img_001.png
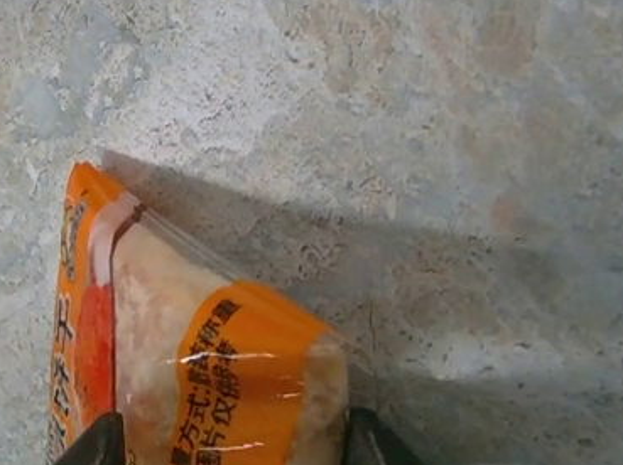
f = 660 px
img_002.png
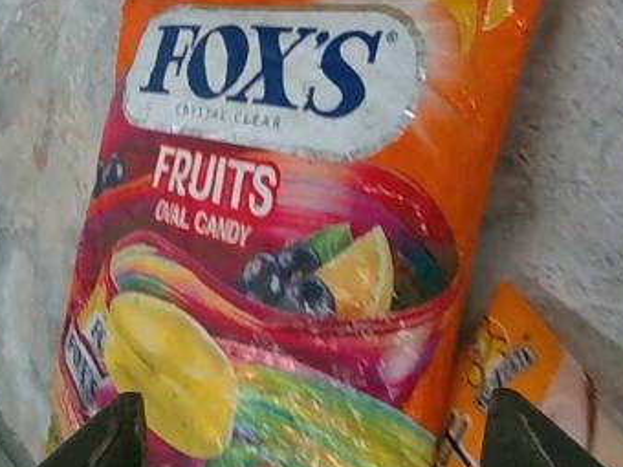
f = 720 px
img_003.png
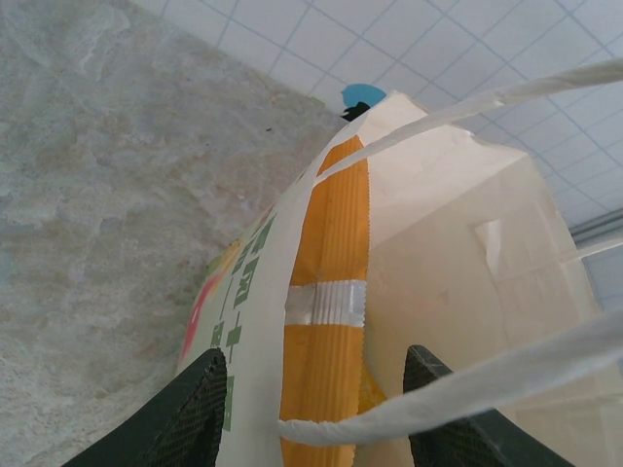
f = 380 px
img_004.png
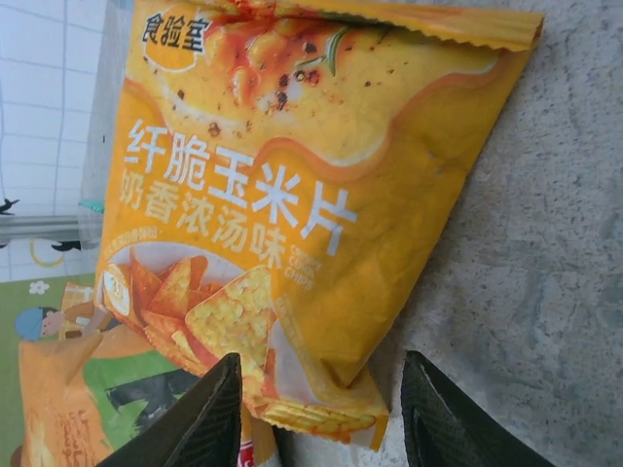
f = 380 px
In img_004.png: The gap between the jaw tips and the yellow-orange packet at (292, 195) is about 4.6 cm.
